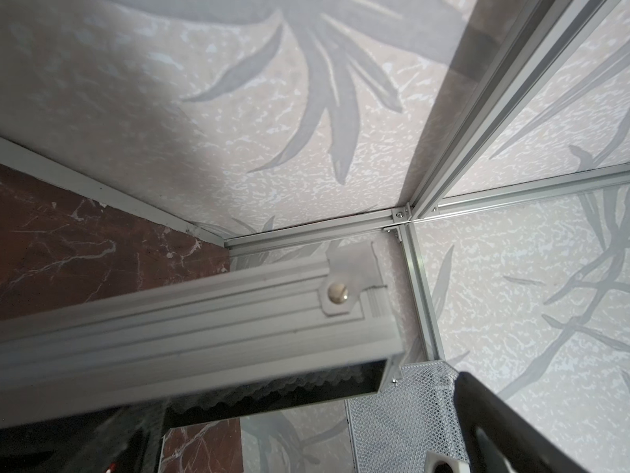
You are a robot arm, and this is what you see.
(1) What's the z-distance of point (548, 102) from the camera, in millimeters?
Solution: 285
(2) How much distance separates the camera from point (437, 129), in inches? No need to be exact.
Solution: 12
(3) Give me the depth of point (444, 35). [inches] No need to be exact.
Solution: 8
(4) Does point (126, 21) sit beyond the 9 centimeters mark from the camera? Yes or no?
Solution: yes
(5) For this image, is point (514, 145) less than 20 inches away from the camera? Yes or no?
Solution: yes
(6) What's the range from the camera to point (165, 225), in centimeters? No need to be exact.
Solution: 37
